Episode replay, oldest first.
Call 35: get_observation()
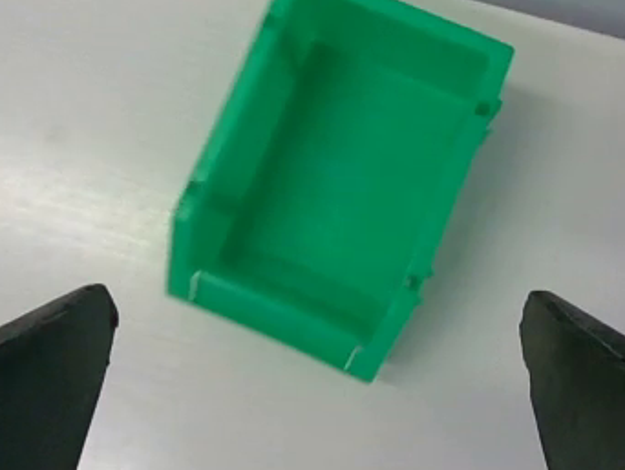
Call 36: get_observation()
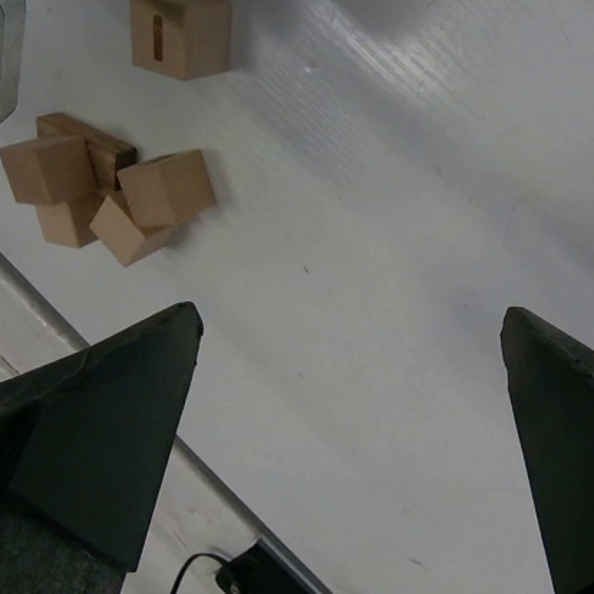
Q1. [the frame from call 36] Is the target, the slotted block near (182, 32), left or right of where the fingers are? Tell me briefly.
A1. The slotted block near (182, 32)? left.

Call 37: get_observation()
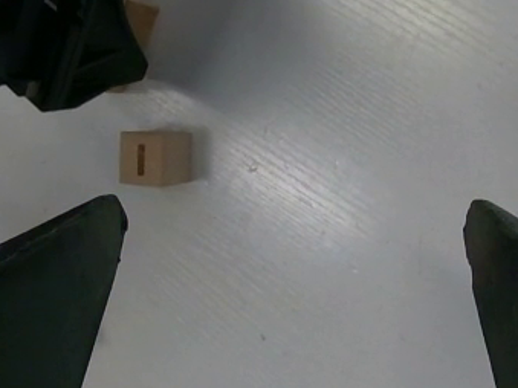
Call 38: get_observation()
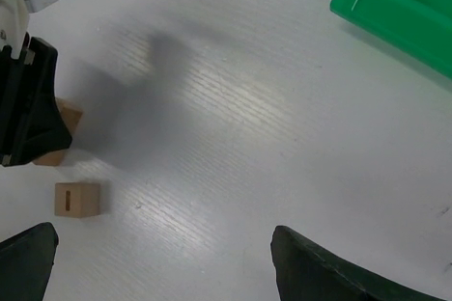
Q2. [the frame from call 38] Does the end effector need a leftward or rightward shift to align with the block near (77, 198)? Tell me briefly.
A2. Left, I think.

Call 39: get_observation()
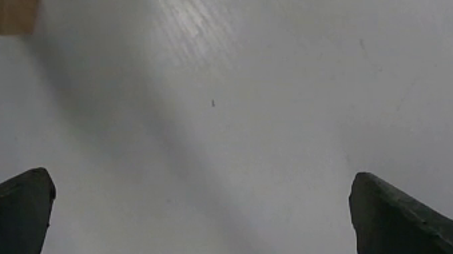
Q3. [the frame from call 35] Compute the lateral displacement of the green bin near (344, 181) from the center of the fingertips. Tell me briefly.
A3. Looks like 6 mm right.

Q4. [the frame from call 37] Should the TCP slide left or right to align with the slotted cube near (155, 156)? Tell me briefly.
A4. I'd say left.

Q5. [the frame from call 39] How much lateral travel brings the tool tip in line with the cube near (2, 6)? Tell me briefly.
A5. For the cube near (2, 6): 123 mm left.

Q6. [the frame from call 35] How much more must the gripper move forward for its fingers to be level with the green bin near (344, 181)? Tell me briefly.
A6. Approx. 200 mm.

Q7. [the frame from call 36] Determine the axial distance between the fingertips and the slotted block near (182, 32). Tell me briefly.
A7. The slotted block near (182, 32): 129 mm.

